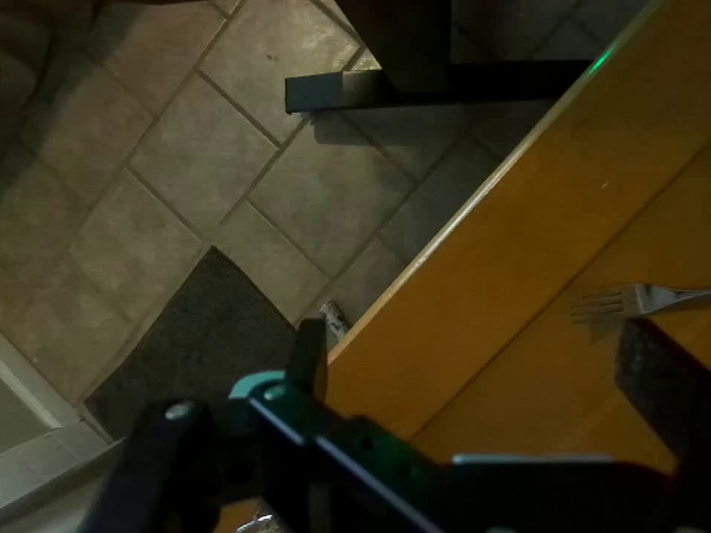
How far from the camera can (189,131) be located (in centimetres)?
136.4

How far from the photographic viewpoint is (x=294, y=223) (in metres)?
1.312

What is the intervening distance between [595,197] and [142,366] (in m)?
1.341

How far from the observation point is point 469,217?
1.202 ft

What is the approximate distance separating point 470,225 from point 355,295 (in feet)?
3.037

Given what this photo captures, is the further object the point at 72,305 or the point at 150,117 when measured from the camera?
the point at 72,305

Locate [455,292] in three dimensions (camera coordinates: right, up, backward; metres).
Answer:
(0.069, -0.018, -0.372)

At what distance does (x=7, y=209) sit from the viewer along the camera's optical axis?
1519mm

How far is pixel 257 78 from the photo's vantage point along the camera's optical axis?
51.64 inches

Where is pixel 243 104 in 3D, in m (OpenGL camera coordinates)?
(-0.270, 0.391, -1.325)

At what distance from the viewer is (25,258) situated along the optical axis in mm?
1514

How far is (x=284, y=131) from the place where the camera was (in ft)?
4.280

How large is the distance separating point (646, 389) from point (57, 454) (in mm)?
1513

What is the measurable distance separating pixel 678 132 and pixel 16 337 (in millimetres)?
1680

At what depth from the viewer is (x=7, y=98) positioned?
1.413 meters

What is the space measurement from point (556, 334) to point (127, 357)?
4.368ft

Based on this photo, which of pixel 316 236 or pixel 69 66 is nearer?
pixel 316 236

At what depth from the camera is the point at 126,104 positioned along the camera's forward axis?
1.403 m

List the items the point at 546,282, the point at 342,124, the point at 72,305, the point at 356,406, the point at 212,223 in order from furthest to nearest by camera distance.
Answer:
the point at 72,305, the point at 212,223, the point at 342,124, the point at 356,406, the point at 546,282

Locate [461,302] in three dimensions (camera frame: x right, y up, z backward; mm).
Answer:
(73, -25, -372)

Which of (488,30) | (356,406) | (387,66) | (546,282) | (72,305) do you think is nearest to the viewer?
(546,282)

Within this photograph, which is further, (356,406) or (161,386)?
(161,386)

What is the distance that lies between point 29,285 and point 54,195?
25.9 cm
